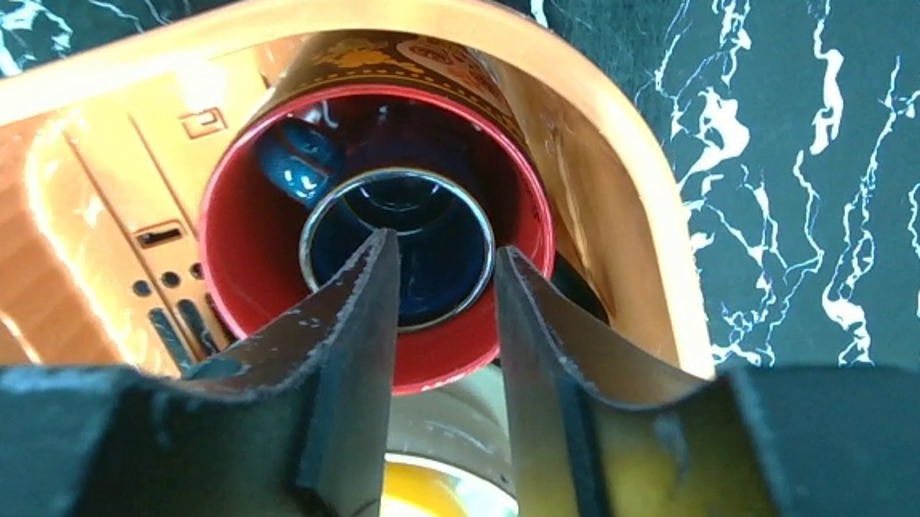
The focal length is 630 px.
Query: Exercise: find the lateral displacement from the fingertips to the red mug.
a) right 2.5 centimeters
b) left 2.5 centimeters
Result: b
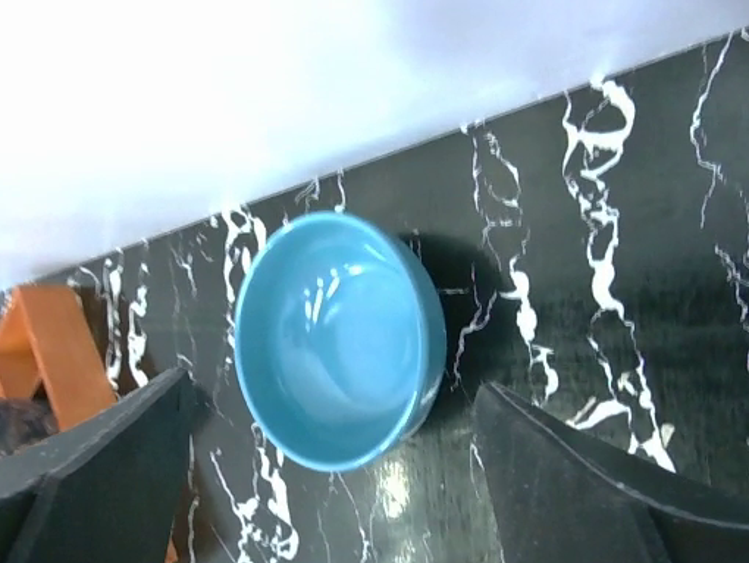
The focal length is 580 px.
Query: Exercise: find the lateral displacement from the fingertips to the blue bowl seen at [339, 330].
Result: Right 0.5 centimeters
